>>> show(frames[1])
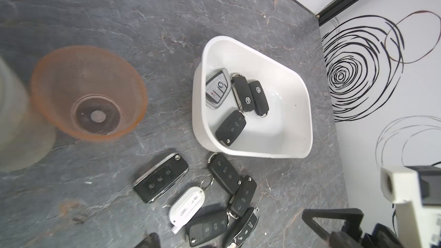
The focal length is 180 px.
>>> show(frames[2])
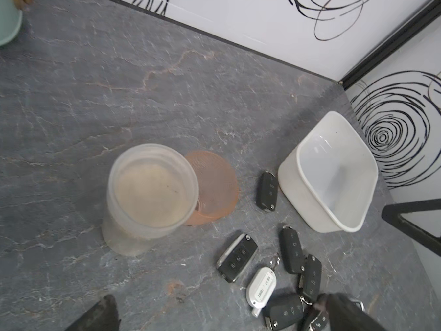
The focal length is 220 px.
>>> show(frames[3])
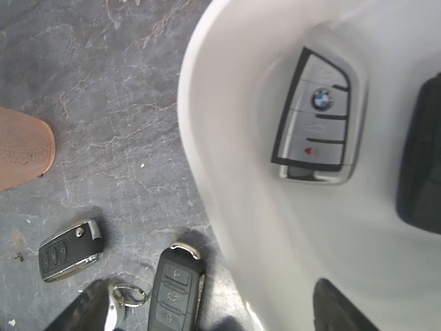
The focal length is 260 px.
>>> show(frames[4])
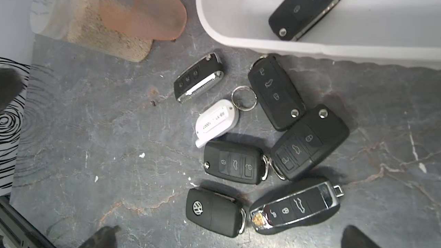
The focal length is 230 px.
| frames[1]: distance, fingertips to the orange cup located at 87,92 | 23 centimeters |
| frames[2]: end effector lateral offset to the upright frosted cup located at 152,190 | 5 centimeters left |
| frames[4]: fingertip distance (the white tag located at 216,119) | 15 centimeters |
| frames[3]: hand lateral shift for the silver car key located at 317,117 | 5 centimeters right |
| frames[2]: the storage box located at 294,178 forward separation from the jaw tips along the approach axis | 26 centimeters |
